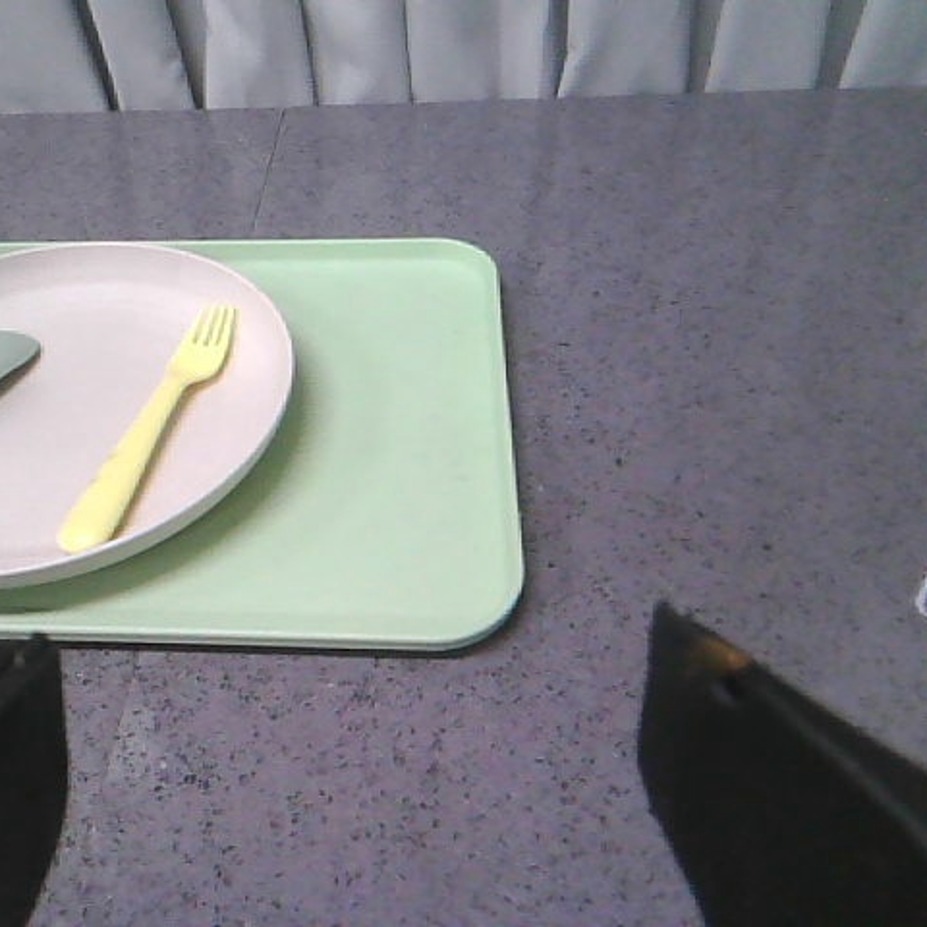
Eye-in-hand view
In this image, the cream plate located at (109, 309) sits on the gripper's left.
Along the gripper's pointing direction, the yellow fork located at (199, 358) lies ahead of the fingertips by 34.8 cm.
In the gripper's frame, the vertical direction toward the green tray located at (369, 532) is down.
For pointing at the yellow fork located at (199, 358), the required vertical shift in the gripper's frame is down.
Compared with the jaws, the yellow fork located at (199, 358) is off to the left.
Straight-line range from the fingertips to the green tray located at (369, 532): 26.8 cm.
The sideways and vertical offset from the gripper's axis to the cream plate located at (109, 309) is 12.0 cm to the left and 3.9 cm down.
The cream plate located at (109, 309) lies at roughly 49.8 cm from the camera.
